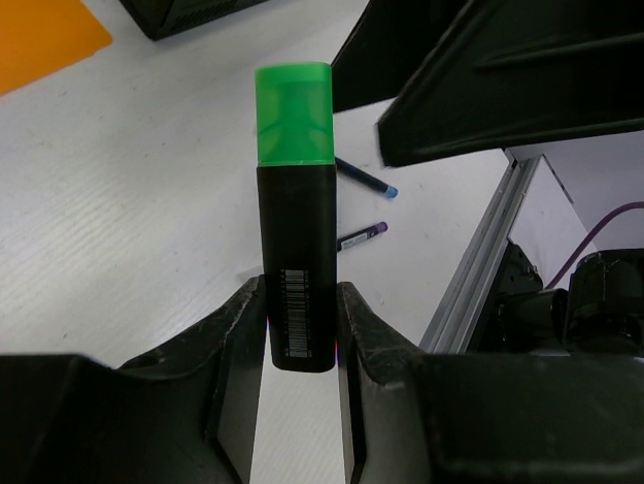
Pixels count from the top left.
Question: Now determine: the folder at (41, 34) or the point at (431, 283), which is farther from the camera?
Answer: point at (431, 283)

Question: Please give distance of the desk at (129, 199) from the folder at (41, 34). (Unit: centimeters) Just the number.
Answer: 10.2

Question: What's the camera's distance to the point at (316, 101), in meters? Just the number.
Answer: 0.129

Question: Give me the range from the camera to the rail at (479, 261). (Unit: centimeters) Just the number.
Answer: 43.6

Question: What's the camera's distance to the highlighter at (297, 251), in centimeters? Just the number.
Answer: 13.6

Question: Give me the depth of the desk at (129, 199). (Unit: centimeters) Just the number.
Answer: 23.0

